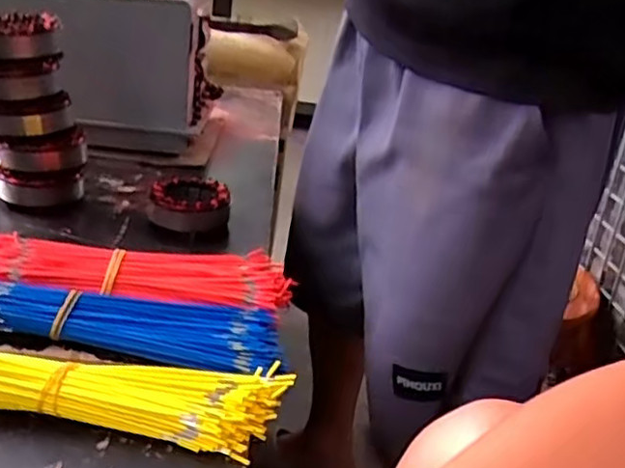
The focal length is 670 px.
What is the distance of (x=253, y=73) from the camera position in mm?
1366

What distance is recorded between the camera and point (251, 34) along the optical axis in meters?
1.29

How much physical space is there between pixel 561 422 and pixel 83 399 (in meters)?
0.28

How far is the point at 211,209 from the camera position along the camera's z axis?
2.235 feet

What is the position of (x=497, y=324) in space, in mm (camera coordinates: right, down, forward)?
(163, 80, 595)

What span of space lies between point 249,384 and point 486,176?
0.831 feet

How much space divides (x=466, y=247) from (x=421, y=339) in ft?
0.34

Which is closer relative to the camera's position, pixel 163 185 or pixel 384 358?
pixel 384 358

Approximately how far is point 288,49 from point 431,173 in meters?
0.83

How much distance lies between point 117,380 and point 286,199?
40.64 inches

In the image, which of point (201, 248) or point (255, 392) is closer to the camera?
point (255, 392)

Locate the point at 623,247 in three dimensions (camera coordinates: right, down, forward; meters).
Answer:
(0.489, 0.022, 1.068)

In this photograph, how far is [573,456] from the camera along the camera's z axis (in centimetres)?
29.1

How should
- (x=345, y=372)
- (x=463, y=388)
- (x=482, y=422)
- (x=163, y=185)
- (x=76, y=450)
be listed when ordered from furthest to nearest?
(x=345, y=372)
(x=163, y=185)
(x=463, y=388)
(x=482, y=422)
(x=76, y=450)

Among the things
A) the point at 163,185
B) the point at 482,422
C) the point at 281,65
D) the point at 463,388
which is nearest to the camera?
the point at 482,422

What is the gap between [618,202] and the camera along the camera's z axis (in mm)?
1060

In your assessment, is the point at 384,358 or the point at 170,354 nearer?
the point at 170,354

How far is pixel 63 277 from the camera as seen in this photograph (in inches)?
21.43

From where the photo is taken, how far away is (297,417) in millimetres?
1182

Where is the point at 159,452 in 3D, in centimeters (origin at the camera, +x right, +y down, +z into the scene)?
(-9.5, 13.6, 41.1)

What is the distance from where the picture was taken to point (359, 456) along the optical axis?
1.09 m

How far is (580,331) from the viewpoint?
3.265 feet

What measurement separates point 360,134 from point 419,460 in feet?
1.04
